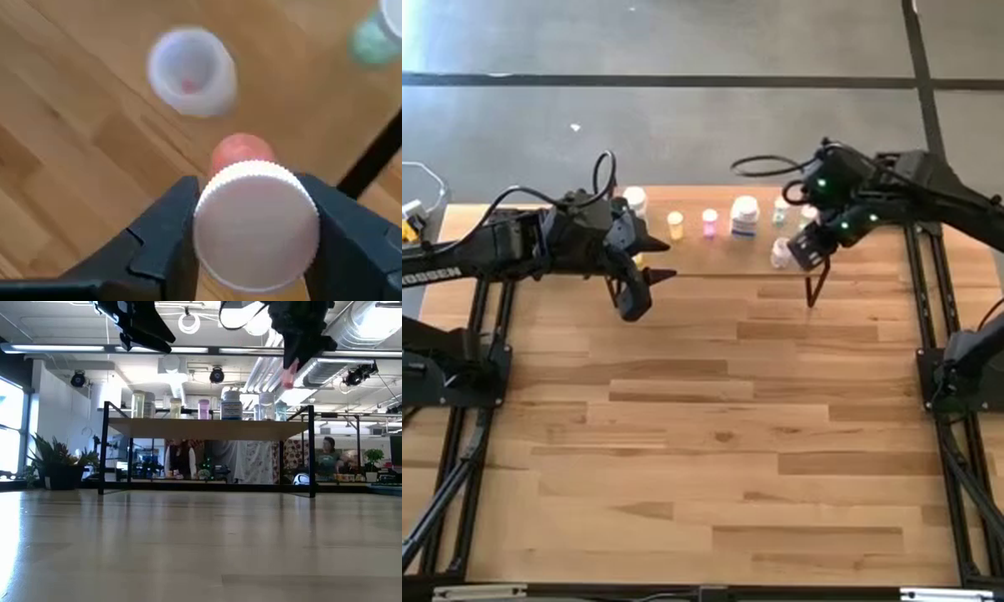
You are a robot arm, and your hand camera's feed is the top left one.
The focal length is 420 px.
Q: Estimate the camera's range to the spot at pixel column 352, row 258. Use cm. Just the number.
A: 7.0
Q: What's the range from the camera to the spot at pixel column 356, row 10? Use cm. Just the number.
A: 20.6
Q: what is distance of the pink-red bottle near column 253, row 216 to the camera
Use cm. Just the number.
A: 8.5
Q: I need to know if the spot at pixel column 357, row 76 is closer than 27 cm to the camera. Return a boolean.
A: True
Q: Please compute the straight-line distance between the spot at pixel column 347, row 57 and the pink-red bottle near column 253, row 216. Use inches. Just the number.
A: 5.9
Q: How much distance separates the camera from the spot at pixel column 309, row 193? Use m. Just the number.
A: 0.092
